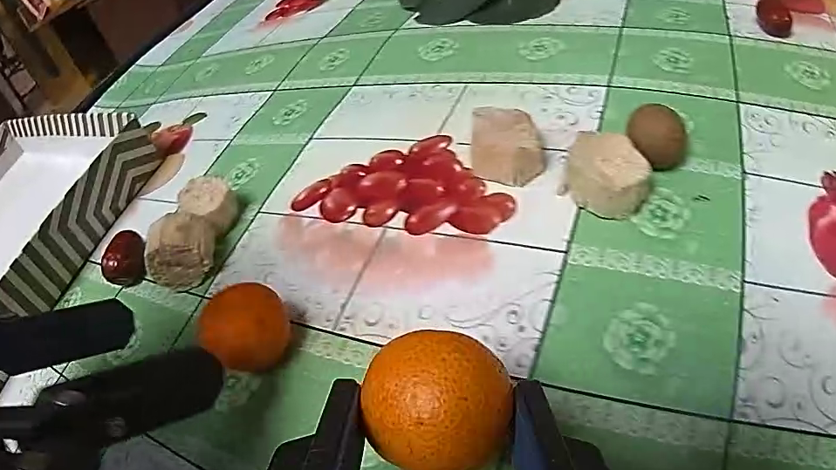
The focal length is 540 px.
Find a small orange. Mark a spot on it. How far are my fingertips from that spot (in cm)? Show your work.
Where the fingertips would meet: pixel (431, 410), depth ≈ 12.9 cm
Small orange: pixel (245, 328), depth ≈ 16.2 cm
Ahead = object depth - fingertip depth = 16.2 - 12.9 = 3.3 cm
Right of the fingertips ≈ -5.8 cm
Down from the fingertips ≈ -1.6 cm
Total distance = √(ahead² + right² + down²) = √(3.3² + (-5.8)² + (-1.6)²) = 6.9 cm
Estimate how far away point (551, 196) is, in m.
0.190
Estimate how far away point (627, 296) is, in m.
0.156
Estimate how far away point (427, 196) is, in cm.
20.7
